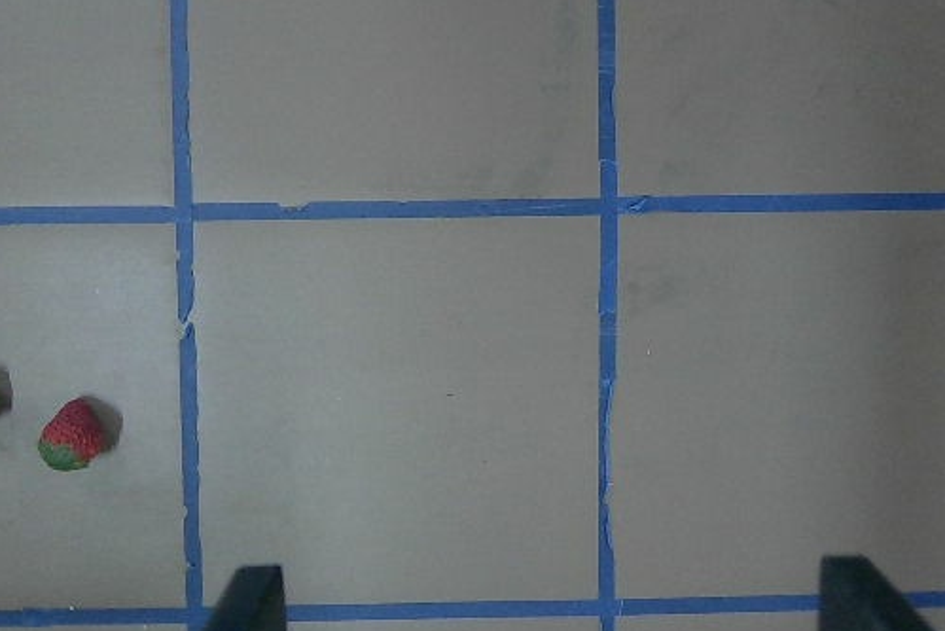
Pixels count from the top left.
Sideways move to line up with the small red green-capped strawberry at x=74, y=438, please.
left: 0.239 m
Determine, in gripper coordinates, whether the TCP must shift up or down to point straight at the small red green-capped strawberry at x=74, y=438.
down
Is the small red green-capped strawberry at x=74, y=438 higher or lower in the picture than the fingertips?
higher
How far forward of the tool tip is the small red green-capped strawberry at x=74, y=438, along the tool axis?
0.316 m
